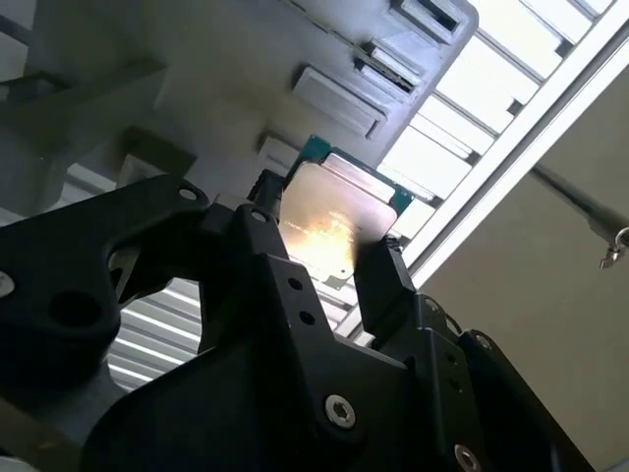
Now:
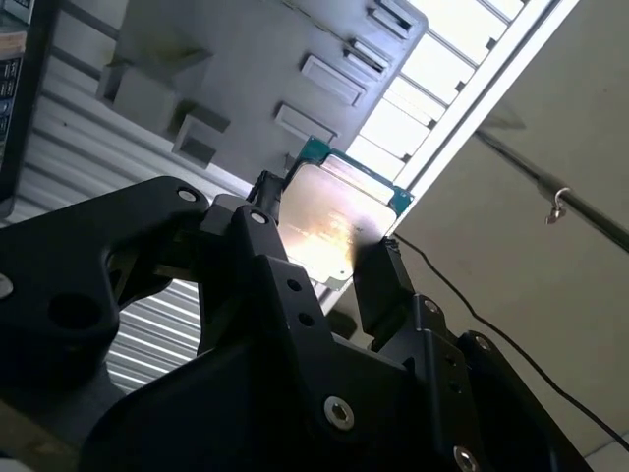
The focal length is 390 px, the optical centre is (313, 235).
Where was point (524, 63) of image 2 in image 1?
[610, 76]
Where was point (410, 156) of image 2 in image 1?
[442, 200]
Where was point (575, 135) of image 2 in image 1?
[601, 141]
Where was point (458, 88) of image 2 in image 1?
[512, 111]
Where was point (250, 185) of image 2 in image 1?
hidden
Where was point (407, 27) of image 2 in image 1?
[451, 25]
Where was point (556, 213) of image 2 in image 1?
[614, 255]
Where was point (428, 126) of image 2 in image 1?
[469, 160]
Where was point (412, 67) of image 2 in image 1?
[452, 83]
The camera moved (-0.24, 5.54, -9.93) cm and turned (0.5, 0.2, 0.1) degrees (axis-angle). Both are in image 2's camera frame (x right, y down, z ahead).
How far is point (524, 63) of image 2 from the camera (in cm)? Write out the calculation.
In image 1: (610, 76)
Lens distortion: small
Corrected for the turn = (610, 76) rotated by (-0.5, -0.2, -0.1) degrees = (607, 80)
Parallax in x = 607 − 524 = 83 px
Pixels from centre = 607 − 313 = 294 px
Depth = (focal length × move right − pixels from centre × move ahead) / parallax = (390 × (-0.24) − 294 × (-9.93)) / 83 = (-93.6 − (-2919.42)) / 83 = 2825.82 / 83 = 34.0 cm
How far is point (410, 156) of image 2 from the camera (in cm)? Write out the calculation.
In image 1: (442, 200)
Lens distortion: small
Corrected for the turn = (442, 200) rotated by (-0.5, -0.2, -0.1) degrees = (440, 203)
Parallax in y = 203 − 156 = 47 px
Pixels from centre = 203 − 235 = -32 px
Depth = (focal length × move down − pixels from centre × move ahead) / parallax = (390 × 5.54 − (-32) × (-9.93)) / 47 = (2160.6 − 317.76) / 47 = 1842.84 / 47 = 39.2 cm
